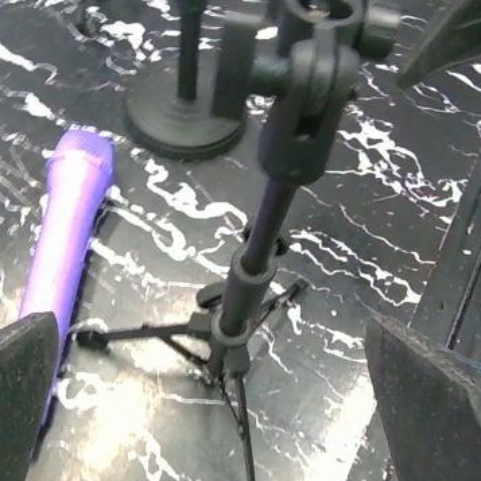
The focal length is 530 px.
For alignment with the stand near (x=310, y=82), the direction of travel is right.
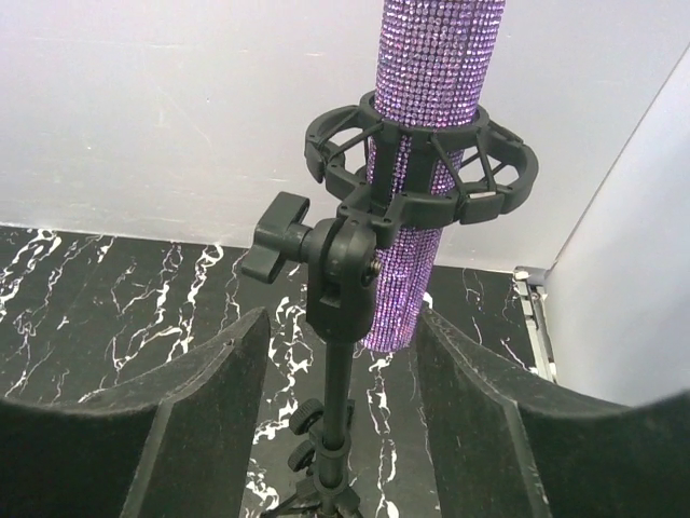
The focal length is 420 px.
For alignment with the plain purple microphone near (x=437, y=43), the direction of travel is right.
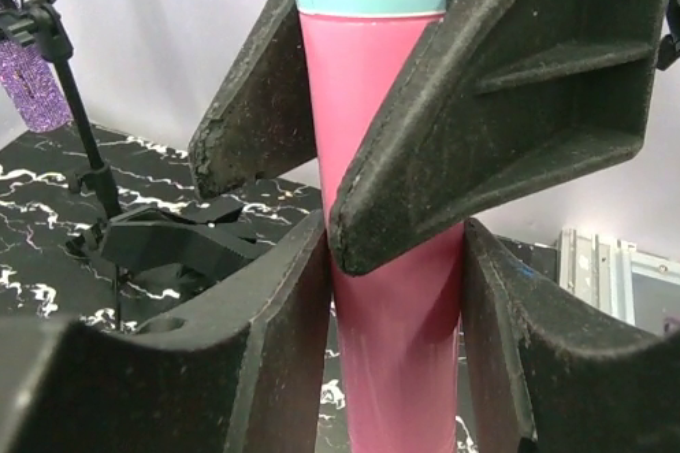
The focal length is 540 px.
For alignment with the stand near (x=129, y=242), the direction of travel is left.
